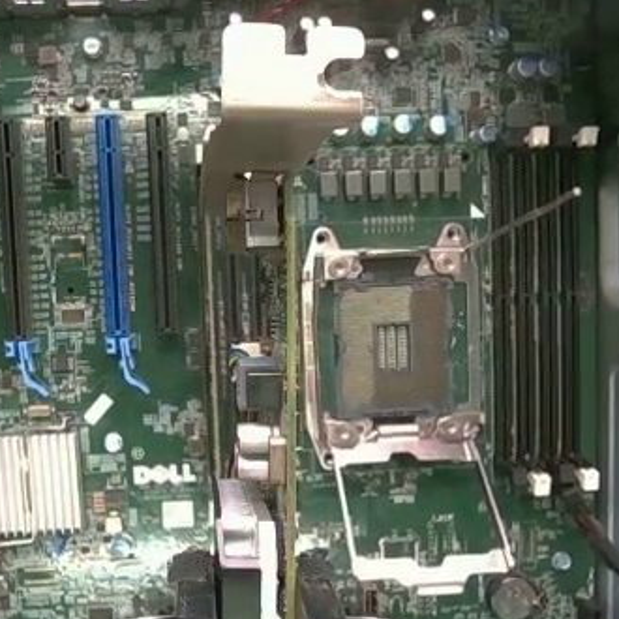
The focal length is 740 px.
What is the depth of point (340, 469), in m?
0.318
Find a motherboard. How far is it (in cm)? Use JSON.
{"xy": [21, 237], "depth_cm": 30.4}
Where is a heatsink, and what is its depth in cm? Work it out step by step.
Location: (27, 477)
Endpoints: (21, 431), (32, 536)
Size in pixels = √((32 − 21)² + (536 − 431)²) = 106 px
Actual size ≈ 4.5 cm
Depth = focal length × actual size / size in pixels = 740 × 4.5 / 106 = 31.4 cm
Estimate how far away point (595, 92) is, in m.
0.312
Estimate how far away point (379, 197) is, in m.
0.310
